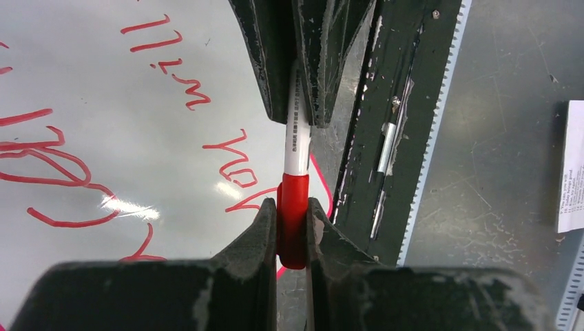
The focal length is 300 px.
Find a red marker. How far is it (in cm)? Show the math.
Pixel: (293, 189)
Edges: (290, 268), (297, 67)
Size in the image = sqrt((297 - 290)^2 + (268 - 67)^2) = 201 px
Physical size: about 7.9 cm
Depth = focal length * physical size / size in the image = 300 * 7.9 / 201 = 11.8 cm
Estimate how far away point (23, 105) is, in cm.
18.2
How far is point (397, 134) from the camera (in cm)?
41.8
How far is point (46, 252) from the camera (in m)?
0.177
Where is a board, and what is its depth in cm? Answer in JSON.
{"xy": [142, 141], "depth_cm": 23.0}
